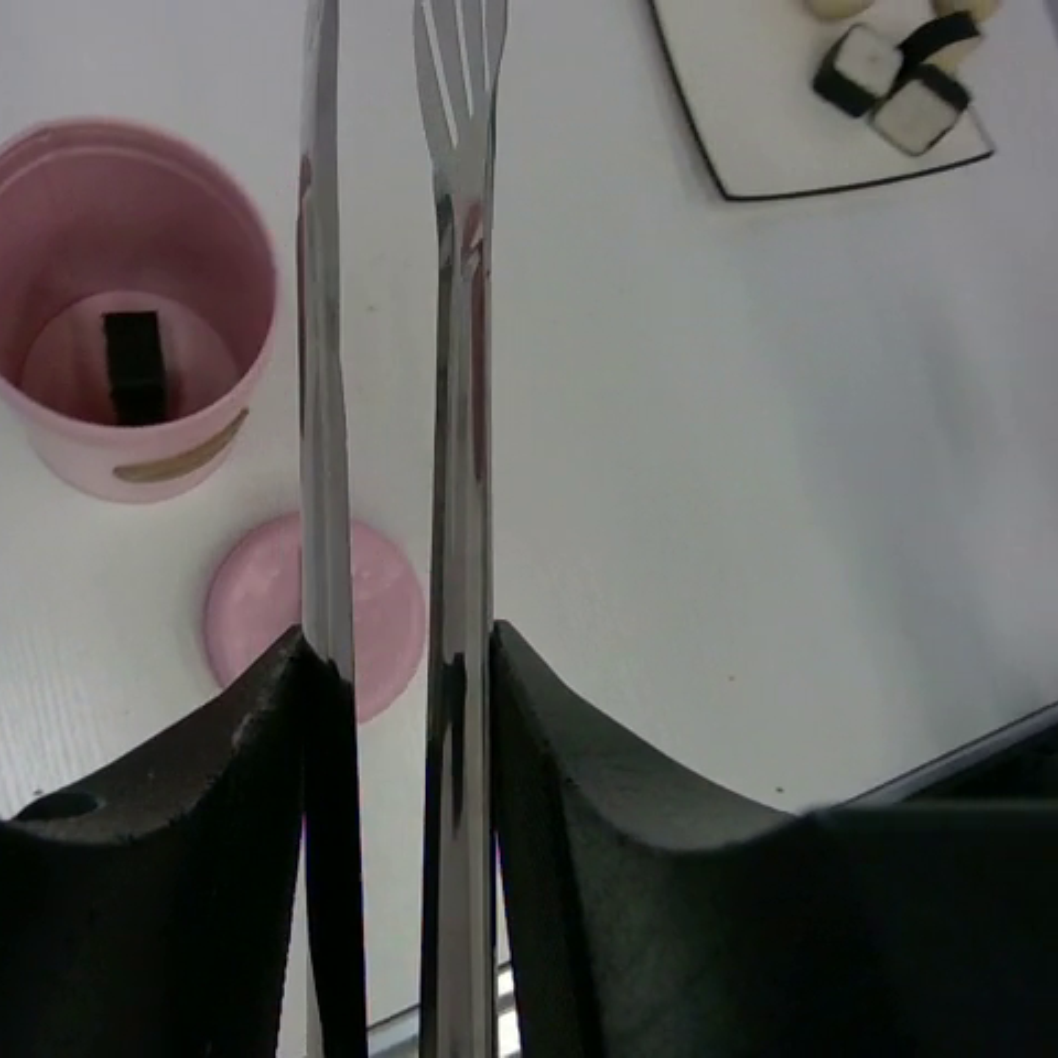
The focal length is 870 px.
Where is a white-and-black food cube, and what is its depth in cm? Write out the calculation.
Pixel: (862, 65)
Edge pixels: (828, 51), (889, 91)
Span in the image = √((889 - 828)² + (91 - 51)²) = 73 px
Actual span ≈ 4.5 cm
Distance from the camera = focal length · actual span / span in the image = 870 · 4.5 / 73 = 53.6 cm
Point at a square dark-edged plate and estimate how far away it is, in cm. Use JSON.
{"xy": [746, 56], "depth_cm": 53.4}
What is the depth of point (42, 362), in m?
0.406
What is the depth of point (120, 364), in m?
0.358
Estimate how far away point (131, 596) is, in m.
0.412
